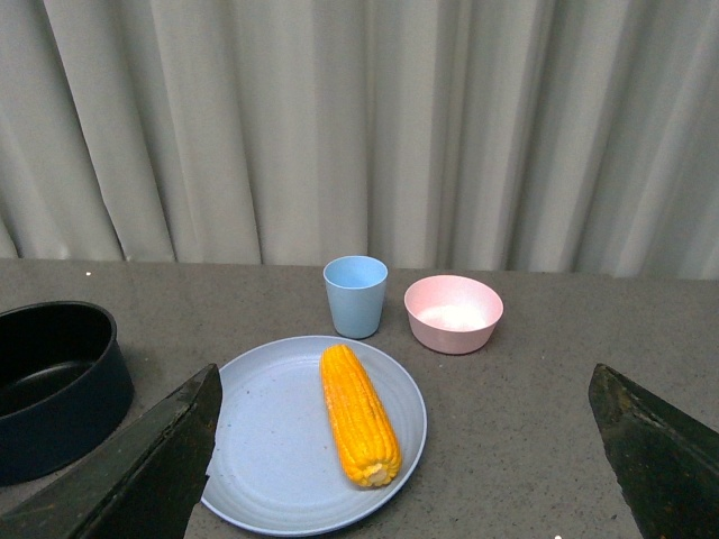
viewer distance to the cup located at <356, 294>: 513 mm
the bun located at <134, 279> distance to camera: bun not visible
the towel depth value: not in the image
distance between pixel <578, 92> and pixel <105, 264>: 756 mm
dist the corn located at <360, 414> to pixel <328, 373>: 69 mm
